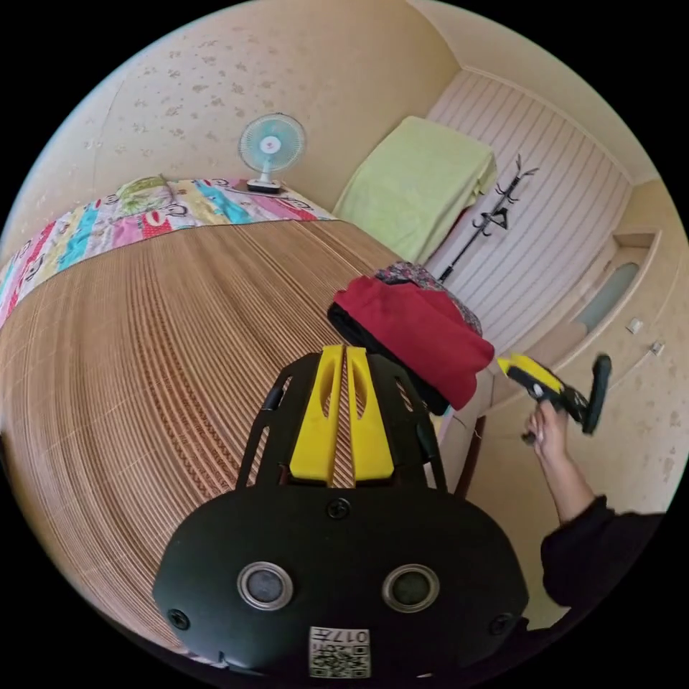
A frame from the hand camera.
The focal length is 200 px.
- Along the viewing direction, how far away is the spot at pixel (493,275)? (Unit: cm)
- 179.1 centimetres from the camera.
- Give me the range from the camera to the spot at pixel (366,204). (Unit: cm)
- Maybe 182.7 centimetres.
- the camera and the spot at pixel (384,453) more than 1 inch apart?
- Yes.
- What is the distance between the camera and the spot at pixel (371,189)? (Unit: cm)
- Roughly 173.2 centimetres from the viewpoint.
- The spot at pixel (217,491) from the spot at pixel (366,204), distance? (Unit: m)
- Just about 2.434 metres.
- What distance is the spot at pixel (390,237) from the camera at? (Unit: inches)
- Maybe 72.6 inches.
